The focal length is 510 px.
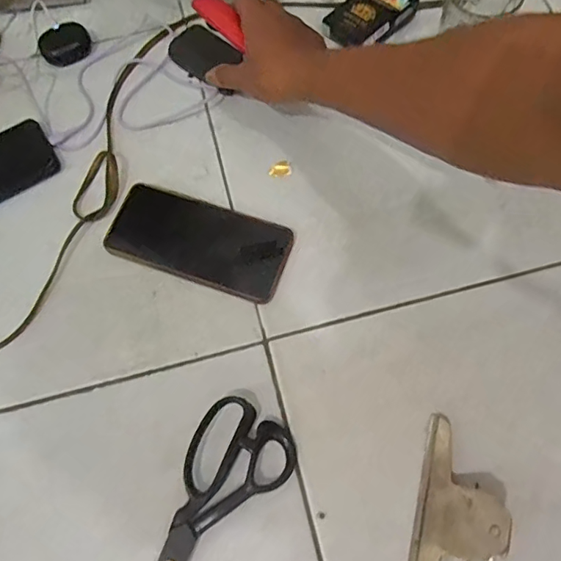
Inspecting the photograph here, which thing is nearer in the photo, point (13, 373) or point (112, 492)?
point (112, 492)

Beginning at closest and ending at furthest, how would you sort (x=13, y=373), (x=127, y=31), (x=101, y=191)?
(x=13, y=373) < (x=101, y=191) < (x=127, y=31)

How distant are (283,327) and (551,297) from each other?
23.8cm

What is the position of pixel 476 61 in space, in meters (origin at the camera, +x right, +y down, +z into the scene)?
(0.103, -0.115, 0.269)

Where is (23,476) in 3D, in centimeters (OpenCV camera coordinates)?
(-20.9, 16.0, 41.7)

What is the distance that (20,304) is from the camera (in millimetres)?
474

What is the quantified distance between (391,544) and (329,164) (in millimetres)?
337

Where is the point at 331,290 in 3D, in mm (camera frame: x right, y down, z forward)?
(46, 9, 464)

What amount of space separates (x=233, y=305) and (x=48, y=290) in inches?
6.95

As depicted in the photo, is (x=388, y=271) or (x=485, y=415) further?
(x=388, y=271)

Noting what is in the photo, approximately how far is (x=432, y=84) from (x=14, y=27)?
1.793 ft

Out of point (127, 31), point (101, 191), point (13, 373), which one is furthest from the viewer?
point (127, 31)

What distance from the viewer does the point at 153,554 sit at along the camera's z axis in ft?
1.301

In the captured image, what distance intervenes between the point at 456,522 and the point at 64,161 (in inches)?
19.16

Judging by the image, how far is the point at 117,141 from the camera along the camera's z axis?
0.530 meters

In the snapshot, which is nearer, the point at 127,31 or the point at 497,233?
the point at 497,233

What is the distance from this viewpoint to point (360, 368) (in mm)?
439

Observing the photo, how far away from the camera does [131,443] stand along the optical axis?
16.83 inches

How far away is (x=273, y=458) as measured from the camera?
0.410 metres

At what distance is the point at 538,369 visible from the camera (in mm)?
424

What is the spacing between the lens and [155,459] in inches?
16.71

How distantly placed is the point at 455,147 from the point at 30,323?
390 mm

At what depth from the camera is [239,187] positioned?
510mm
